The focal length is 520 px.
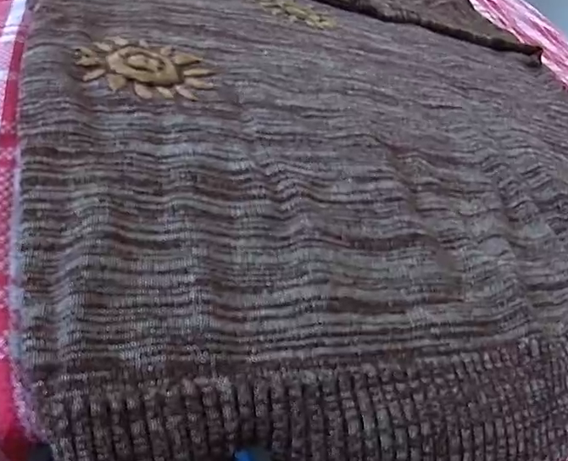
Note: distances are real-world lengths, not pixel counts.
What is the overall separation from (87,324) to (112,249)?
2.5 cm

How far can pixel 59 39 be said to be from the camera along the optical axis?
7.89 inches

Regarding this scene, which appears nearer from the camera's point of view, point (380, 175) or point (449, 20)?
point (380, 175)

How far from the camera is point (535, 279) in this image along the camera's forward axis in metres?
0.191

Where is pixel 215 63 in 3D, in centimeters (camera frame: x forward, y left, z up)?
(22.0, 2.7, 7.4)

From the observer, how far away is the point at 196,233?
14.9cm

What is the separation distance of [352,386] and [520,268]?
0.102 m

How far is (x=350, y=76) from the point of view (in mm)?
251

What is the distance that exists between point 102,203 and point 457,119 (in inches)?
7.55

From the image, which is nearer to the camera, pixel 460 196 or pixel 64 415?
pixel 64 415

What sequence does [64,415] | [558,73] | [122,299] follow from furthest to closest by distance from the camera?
[558,73] → [122,299] → [64,415]

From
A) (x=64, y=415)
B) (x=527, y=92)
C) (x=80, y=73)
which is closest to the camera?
(x=64, y=415)

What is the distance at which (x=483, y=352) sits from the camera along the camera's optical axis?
15.9 centimetres

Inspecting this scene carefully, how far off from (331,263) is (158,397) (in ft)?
0.229

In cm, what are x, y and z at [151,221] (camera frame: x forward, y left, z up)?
(14.6, 3.8, 0.3)

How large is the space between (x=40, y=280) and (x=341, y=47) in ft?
0.718

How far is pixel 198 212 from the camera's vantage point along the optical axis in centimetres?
15.5

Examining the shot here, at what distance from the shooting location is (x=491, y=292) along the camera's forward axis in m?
0.178

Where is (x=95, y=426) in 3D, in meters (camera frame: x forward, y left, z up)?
(0.101, 0.040, -0.043)

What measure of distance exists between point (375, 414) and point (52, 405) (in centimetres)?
8.1

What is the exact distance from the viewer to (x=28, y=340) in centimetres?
10.8

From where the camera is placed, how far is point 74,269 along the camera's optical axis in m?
0.124

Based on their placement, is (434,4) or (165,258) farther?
(434,4)
